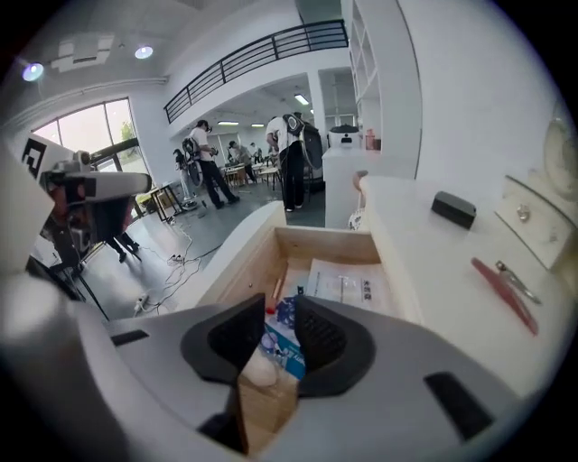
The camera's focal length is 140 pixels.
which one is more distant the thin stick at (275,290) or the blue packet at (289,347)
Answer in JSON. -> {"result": "thin stick"}
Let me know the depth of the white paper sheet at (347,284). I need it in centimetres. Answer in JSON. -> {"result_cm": 21.3}
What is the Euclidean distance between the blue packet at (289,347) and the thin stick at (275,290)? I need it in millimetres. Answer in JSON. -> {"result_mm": 102}
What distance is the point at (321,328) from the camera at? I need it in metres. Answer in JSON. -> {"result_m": 0.068}
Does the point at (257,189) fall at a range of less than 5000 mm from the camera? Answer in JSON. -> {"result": true}
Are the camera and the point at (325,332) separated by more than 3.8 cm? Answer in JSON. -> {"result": true}
